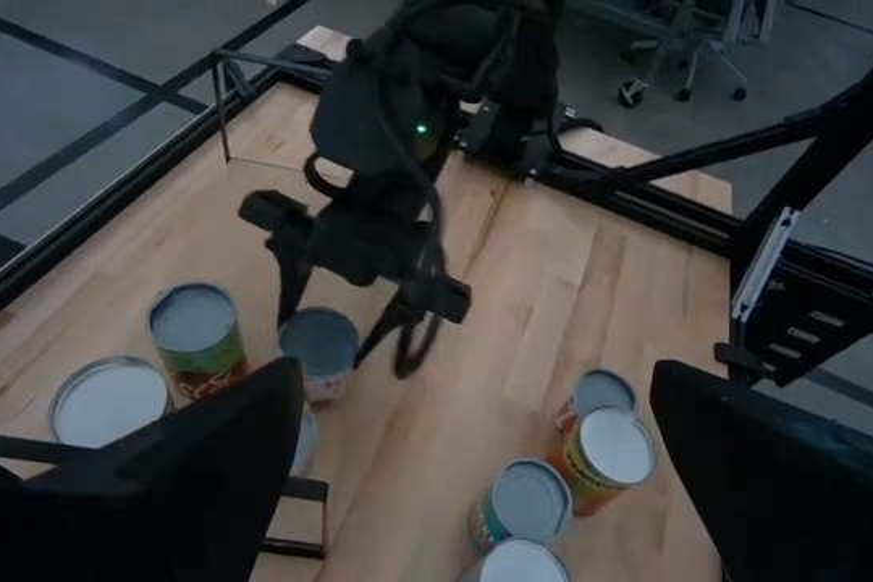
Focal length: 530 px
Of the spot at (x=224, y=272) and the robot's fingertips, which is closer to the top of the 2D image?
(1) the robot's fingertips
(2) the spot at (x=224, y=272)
2

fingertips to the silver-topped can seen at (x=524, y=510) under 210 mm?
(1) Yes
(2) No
2

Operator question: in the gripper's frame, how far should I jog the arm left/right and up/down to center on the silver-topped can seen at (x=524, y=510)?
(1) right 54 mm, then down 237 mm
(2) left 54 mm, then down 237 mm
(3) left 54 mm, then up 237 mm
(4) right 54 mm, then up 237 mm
1

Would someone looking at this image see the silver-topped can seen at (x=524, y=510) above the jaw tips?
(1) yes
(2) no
2

